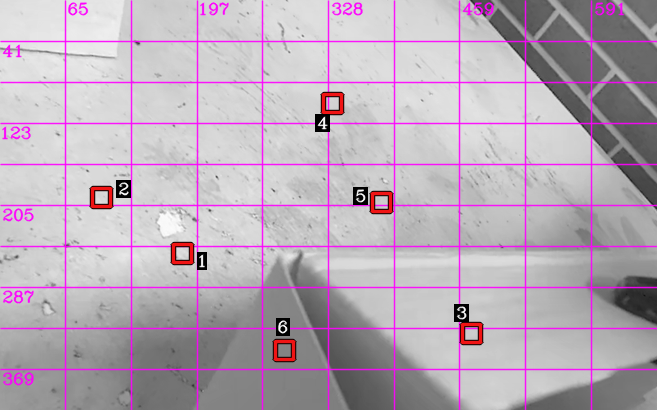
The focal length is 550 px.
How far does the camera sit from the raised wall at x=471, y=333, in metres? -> Maybe 0.080 m.
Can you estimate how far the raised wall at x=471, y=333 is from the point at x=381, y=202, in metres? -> I'd say 0.234 m.
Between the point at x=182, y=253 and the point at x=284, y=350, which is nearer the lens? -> The point at x=284, y=350 is closest.
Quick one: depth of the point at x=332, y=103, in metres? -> It's roughly 0.355 m from the lens.
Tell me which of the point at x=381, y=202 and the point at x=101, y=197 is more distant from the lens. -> The point at x=381, y=202 is farther.
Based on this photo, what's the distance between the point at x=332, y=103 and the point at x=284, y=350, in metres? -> Roughly 0.280 m in a straight line.
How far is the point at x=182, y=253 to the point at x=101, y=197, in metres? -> I get 0.035 m.
